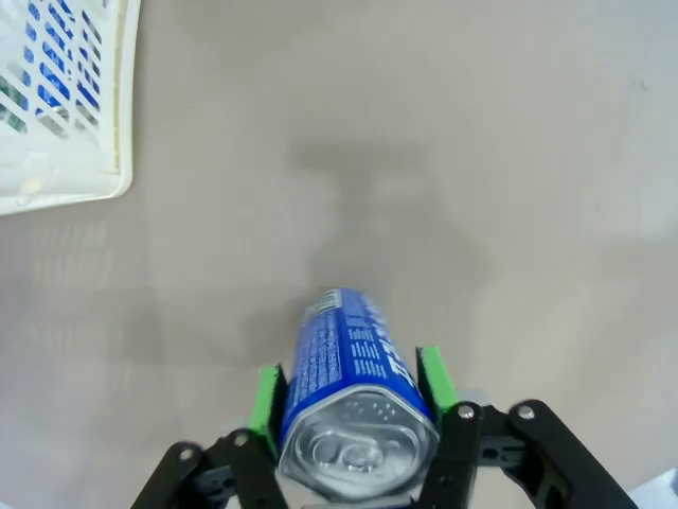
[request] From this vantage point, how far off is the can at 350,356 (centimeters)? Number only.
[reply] 12.8
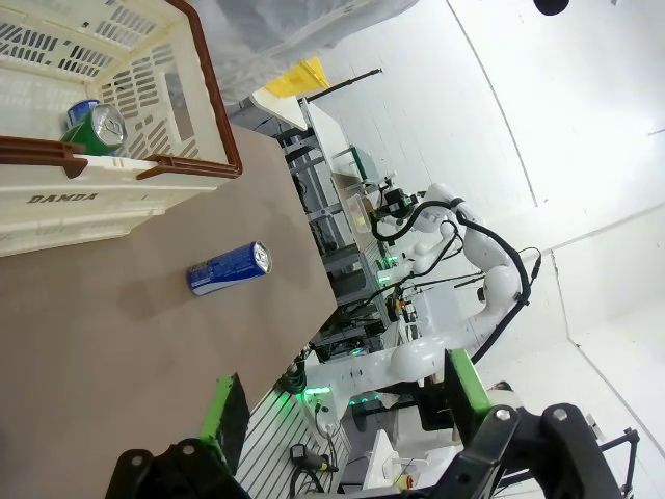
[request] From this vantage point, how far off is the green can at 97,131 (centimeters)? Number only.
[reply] 29.6
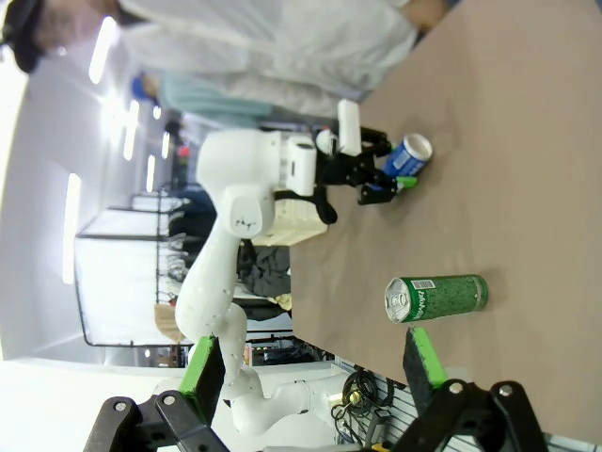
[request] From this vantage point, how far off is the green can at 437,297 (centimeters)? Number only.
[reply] 36.0
